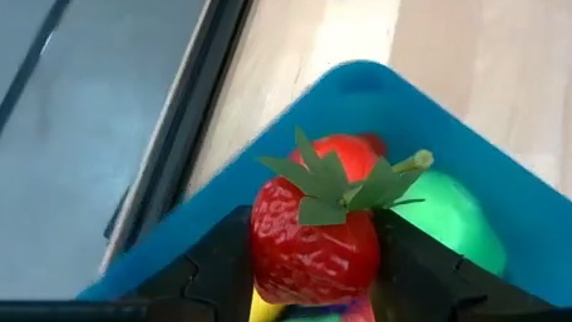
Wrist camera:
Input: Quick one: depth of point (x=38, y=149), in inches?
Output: 51.8 inches
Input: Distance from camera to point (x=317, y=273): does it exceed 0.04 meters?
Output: yes
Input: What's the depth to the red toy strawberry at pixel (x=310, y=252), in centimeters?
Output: 8.3 centimeters
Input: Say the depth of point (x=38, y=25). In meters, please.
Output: 1.540 meters
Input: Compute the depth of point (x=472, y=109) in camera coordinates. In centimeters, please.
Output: 22.2 centimeters
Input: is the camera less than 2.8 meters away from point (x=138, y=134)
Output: yes
